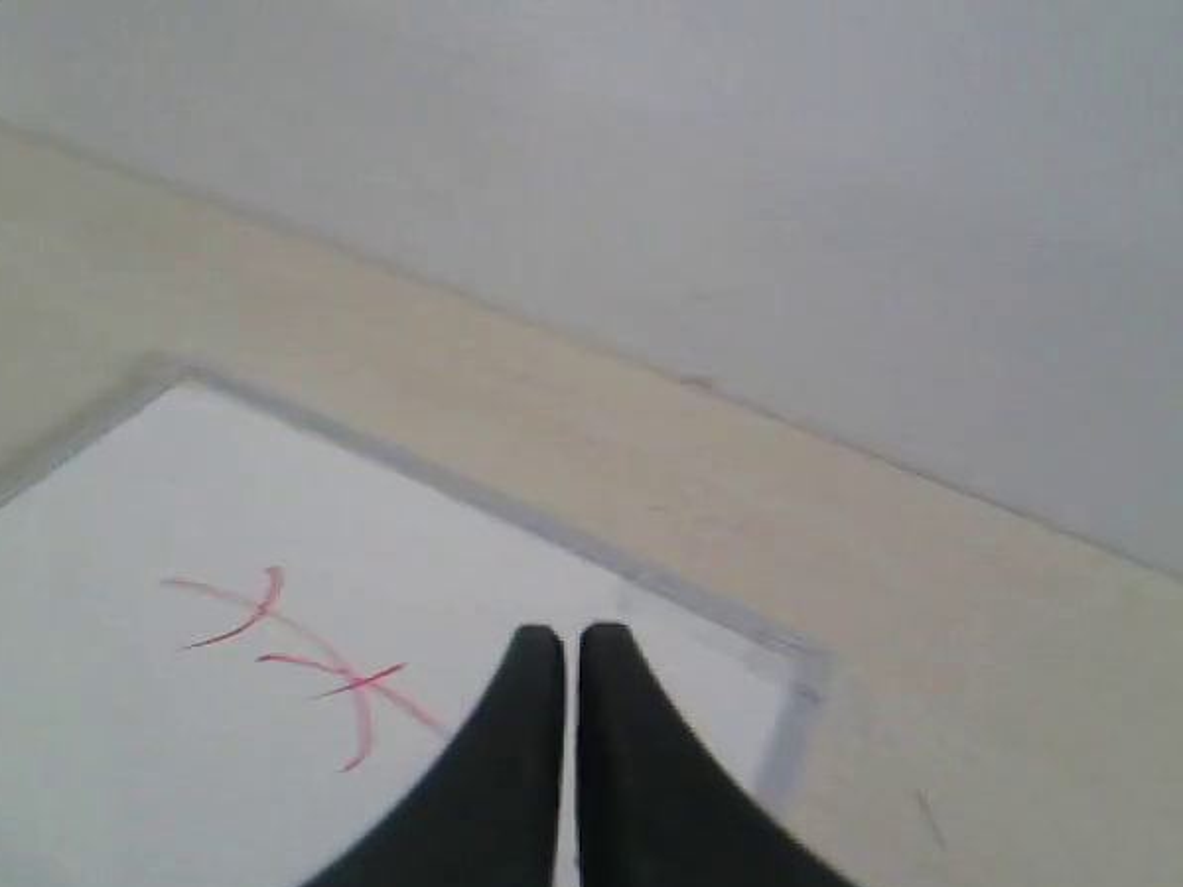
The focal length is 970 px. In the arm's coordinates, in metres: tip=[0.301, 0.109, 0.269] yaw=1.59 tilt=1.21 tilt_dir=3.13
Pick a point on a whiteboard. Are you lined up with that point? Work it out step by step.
Whiteboard: pixel (113, 750)
Spot straight below the gripper: below the image
Gap right in the image ~ -0.163 m
Gap up in the image ~ 0.148 m
Image right, in the arm's axes = (cos(yaw), sin(yaw)) = (cos(1.59), sin(1.59)) = (-0.019, 1.000)
Image up, in the arm's axes = (-sin(yaw), cos(yaw)) = (-1.000, -0.019)
Move = gap right * image right + gap up * image up = -0.163 * (-0.019, 1.000) + 0.148 * (-1.000, -0.019) = (-0.145, -0.166) m
New position = tip + move = (0.301, 0.109) + (-0.145, -0.166) = (0.156, -0.057) m
Length of the move = sqrt((-0.145)**2 + (-0.166)**2) = 0.220 m
Lined up (within 0.02 m)? 0.220 >= 0.02, so no
